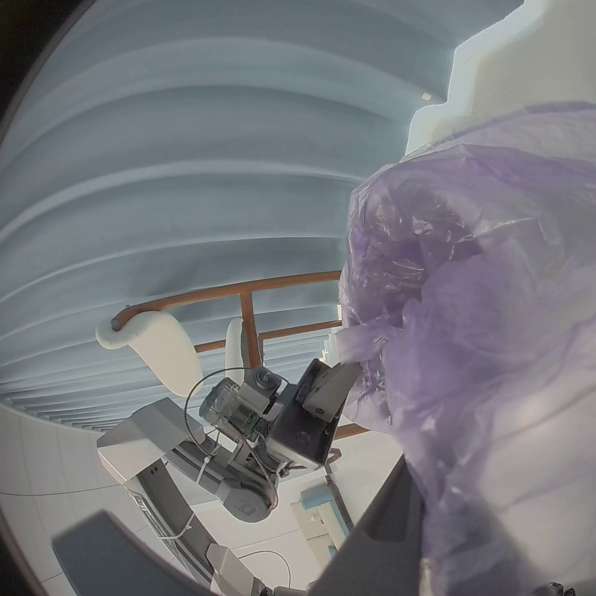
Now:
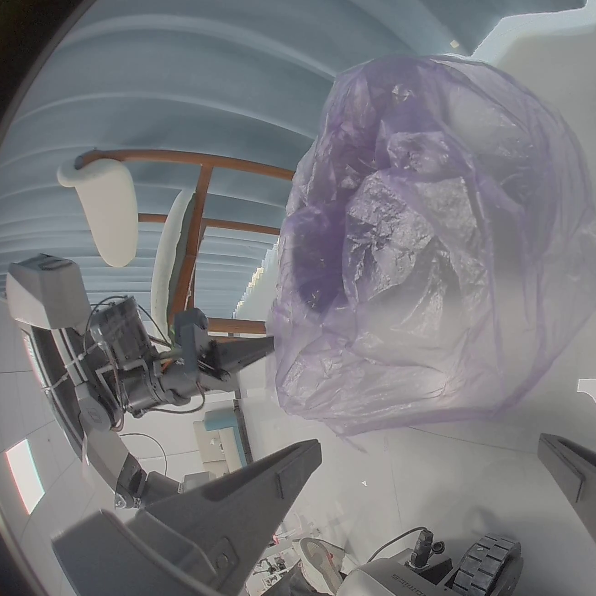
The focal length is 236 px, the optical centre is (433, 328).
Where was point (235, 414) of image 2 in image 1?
[329, 488]
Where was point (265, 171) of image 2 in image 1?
[301, 284]
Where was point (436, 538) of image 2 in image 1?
[566, 587]
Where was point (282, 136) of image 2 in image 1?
[303, 244]
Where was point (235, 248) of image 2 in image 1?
[294, 347]
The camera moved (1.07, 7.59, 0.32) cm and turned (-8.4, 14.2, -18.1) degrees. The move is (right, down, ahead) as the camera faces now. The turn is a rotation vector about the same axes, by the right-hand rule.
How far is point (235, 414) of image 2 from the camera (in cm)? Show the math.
Same point in image 1: (329, 488)
Lens distortion: too large to triangulate
Depth ≈ 273.8 cm
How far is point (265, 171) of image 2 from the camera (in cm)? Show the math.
Same point in image 1: (301, 284)
Lens distortion: too large to triangulate
Depth ≈ 43.5 cm
